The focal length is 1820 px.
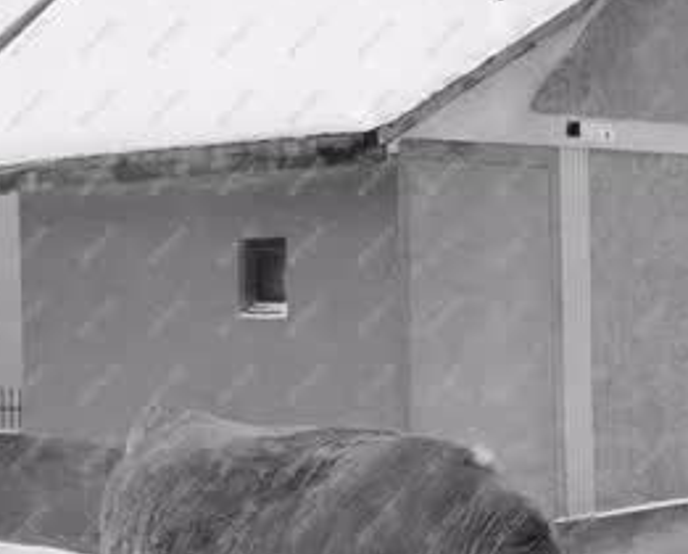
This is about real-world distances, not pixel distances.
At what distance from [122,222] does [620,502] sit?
4.35 m

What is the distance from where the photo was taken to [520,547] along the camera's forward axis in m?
4.92

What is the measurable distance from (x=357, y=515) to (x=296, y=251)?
769 cm

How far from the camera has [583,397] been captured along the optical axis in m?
12.9

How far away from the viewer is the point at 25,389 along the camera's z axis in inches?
592

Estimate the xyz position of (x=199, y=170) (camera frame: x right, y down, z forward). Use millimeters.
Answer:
(-961, -707, 12435)

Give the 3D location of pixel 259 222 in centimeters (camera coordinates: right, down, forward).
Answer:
(-59, -38, 1310)

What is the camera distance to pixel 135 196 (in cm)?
1404

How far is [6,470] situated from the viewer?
1521 centimetres

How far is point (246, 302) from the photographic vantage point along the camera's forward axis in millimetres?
13299

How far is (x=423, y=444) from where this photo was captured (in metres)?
5.37

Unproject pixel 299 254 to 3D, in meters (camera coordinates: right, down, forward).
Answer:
(-0.31, -0.15, 12.81)

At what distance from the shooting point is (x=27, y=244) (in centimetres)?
1509

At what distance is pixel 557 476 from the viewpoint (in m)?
12.7

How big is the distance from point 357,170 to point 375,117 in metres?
1.23

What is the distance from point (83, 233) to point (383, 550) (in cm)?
977
